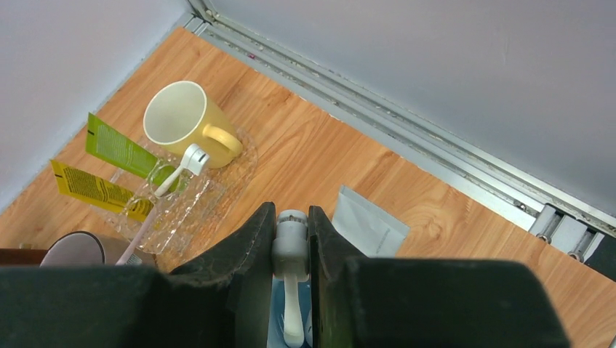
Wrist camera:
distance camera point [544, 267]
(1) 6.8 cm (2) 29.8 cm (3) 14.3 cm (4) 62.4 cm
(2) 29.8 cm
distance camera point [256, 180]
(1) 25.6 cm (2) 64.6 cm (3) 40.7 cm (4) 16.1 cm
(3) 40.7 cm
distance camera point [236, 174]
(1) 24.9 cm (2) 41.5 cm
(2) 41.5 cm
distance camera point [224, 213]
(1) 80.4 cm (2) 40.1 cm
(2) 40.1 cm
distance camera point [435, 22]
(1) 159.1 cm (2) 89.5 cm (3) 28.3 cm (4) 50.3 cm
(3) 28.3 cm
